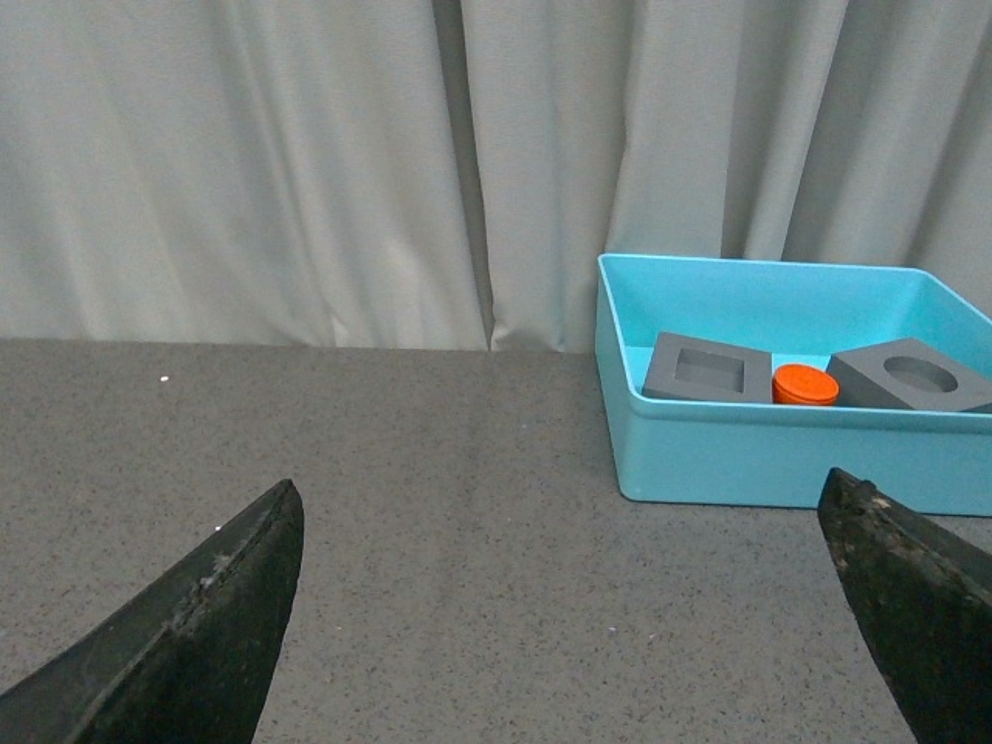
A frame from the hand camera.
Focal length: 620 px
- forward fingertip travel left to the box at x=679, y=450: 26.9 centimetres
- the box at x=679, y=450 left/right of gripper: Right
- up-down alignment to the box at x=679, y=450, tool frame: 18.9 centimetres down
